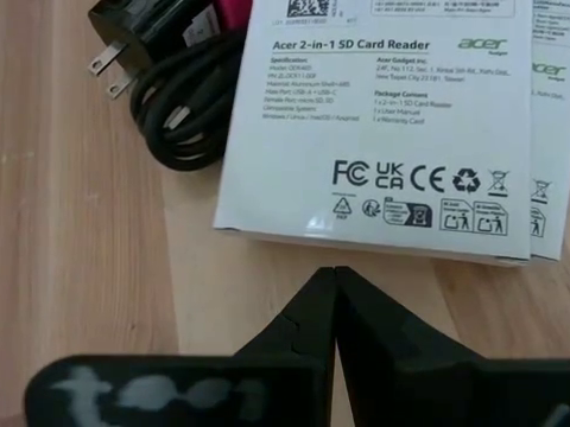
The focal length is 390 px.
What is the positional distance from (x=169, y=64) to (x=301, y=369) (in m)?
0.128

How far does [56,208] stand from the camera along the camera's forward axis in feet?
0.487

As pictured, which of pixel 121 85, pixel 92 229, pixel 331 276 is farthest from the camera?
pixel 121 85

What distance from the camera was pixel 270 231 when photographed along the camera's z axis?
10.5 cm

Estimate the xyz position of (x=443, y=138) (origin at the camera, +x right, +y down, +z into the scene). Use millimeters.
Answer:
(43, -20, 101)

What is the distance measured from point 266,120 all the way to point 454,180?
0.180 ft

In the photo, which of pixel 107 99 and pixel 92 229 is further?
pixel 107 99

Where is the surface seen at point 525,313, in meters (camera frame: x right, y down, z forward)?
(0.077, 0.032, 0.118)

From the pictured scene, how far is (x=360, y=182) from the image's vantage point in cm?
10.3

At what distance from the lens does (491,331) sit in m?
0.117

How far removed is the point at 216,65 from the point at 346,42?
0.156 feet

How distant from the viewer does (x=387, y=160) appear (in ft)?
0.337

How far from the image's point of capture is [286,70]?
11.5cm

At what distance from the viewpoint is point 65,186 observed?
15.2cm

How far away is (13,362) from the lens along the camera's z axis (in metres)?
0.127

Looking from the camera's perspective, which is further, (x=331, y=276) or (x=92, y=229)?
(x=92, y=229)

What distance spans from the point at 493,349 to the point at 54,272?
14.9cm
